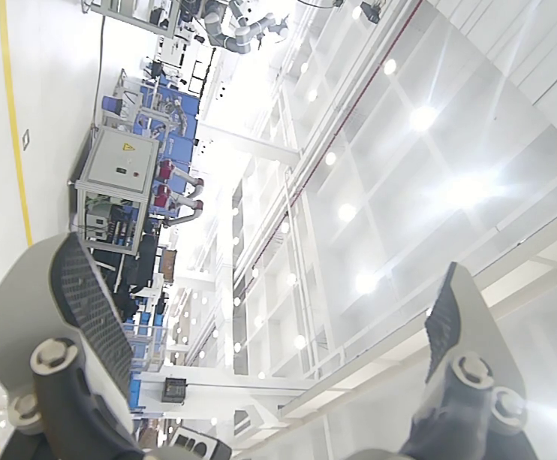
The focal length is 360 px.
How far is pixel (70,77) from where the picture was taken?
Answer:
334.0 cm
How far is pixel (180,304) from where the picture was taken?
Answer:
881.8 cm
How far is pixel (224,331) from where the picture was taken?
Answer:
859.9 cm
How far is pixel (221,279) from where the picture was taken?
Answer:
889.9 cm
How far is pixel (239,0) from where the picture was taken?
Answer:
417.8 cm
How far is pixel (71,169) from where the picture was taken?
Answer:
410.5 cm
